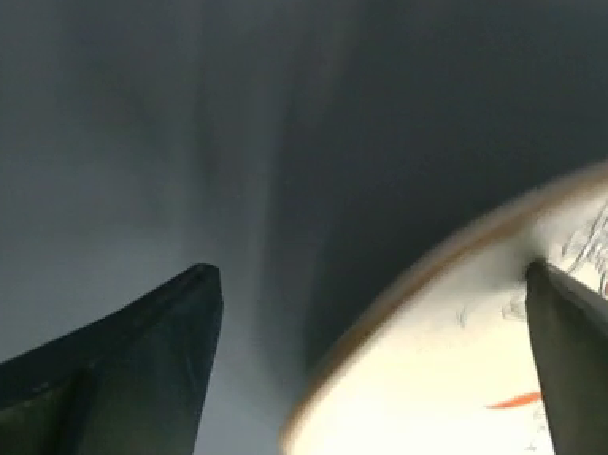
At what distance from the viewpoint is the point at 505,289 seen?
0.523 feet

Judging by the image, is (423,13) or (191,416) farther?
(423,13)

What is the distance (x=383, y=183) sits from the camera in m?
0.187

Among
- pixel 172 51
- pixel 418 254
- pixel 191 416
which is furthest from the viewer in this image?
pixel 418 254

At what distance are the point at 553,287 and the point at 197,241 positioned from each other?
9.9 centimetres

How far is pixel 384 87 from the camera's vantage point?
17.2cm

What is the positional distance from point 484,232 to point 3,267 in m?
0.122

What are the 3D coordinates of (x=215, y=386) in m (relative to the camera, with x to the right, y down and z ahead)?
(-0.028, 0.051, 0.207)

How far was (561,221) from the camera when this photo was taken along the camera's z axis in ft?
0.448

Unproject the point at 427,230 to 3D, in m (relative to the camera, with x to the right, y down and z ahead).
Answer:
(0.041, 0.001, 0.200)

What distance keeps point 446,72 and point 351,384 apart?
0.093 m

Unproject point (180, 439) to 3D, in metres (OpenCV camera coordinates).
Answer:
(-0.024, 0.041, 0.125)

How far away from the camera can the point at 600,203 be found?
0.433 feet

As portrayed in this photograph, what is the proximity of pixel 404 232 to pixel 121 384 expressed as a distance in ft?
0.389

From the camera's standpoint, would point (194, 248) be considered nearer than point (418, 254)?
Yes

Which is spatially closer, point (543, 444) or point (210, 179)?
point (210, 179)

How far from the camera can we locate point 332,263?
7.72 inches

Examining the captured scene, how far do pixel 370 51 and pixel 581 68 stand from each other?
7.3 centimetres

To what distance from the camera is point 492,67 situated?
17.8cm

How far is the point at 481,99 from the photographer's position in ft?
0.597

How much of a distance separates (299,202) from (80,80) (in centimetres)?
6.6

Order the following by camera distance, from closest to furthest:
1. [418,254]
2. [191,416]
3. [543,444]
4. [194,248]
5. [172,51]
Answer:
[191,416] → [172,51] → [194,248] → [418,254] → [543,444]

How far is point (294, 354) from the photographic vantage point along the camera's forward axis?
0.210m
